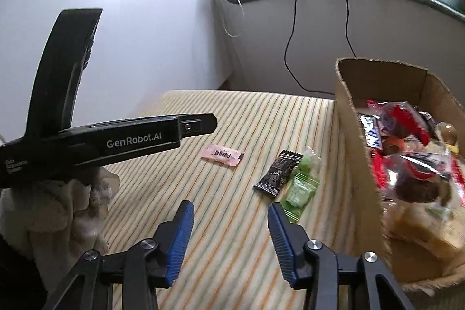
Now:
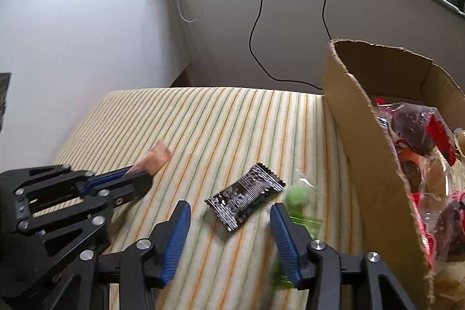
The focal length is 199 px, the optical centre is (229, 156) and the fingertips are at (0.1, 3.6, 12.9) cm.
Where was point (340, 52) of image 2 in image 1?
[345, 68]
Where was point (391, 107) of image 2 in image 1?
[379, 105]
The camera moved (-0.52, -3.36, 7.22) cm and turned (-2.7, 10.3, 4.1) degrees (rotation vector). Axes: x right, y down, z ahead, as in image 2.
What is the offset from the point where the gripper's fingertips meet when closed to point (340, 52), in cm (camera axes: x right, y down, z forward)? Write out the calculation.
Same point in image 1: (345, 68)
Lens distortion: too large to triangulate
Depth by eye ≈ 15.3 cm
Right of the camera ≈ 10.9 cm
Down from the camera ≈ -10.1 cm
From the fingertips = (right, down, depth) − fingertips = (10.9, -10.1, 15.3) − (0.1, 3.6, 12.9) = (10.8, -13.7, 2.4) cm
Between the fingers? no
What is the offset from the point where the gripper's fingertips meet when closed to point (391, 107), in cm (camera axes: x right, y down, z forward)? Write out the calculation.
Same point in image 1: (379, 105)
Lens distortion: noticeable, but triangulation still works here
With the camera's turn undone = (379, 105) rotated by (2.7, -10.3, -4.1) degrees = (327, 92)
Disparity in x = 327 − 391 = -64 px
Pixels from centre = 327 − 229 = 98 px
Depth = (focal length × move right − pixels from centre × move ahead) ÷ disparity = (199 × (-0.52) − 98 × 7.22) ÷ (-64) = (-103.48 − 707.56) ÷ (-64) = -811.04 ÷ (-64) = 12.7 cm
Right of the camera ≈ 14.3 cm
Down from the camera ≈ -4.3 cm
From the fingertips = (right, down, depth) − fingertips = (14.3, -4.3, 12.7) − (0.1, 3.6, 12.9) = (14.2, -7.9, -0.2) cm
Between the fingers? no
